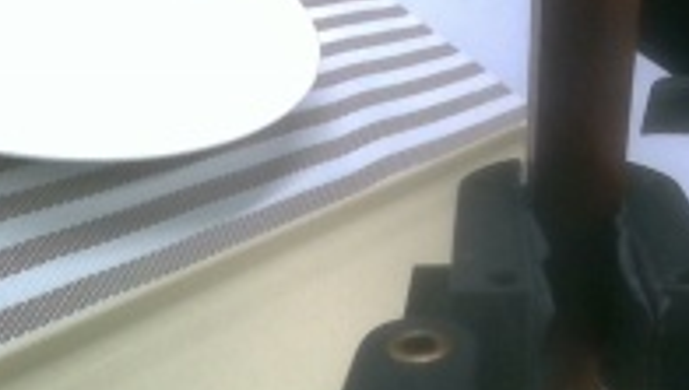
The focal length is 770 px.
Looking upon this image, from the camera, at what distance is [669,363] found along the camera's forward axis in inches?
2.86

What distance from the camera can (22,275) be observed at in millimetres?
265

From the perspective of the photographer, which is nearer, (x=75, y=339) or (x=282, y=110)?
(x=75, y=339)

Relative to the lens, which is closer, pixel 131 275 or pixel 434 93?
pixel 131 275

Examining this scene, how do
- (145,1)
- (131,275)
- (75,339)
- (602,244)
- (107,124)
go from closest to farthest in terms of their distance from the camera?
(602,244), (75,339), (131,275), (107,124), (145,1)

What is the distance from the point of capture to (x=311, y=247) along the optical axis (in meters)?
0.304

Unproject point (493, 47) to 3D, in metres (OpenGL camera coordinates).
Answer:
(0.100, 0.099, -0.500)

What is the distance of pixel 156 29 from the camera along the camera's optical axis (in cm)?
38.2

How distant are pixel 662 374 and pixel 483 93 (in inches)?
15.24

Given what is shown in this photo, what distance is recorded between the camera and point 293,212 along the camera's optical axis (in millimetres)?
323

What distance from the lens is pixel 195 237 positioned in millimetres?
298

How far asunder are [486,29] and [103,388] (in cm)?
36.9

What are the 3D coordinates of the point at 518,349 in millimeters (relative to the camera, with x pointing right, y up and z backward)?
(17, -15, -75)

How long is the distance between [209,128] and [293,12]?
0.102 meters

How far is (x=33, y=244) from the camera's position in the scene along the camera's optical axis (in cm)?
27.5

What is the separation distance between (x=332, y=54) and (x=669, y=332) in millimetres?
369

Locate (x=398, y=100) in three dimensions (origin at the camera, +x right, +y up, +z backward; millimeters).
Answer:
(31, 51, -413)

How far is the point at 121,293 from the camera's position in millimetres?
270

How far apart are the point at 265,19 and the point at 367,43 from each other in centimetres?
8.9

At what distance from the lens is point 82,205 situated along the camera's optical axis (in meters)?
0.295

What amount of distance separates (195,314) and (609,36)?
8.26 inches

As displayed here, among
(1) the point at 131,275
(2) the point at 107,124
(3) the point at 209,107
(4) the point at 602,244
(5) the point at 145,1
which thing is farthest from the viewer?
(5) the point at 145,1

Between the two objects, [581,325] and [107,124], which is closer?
[581,325]
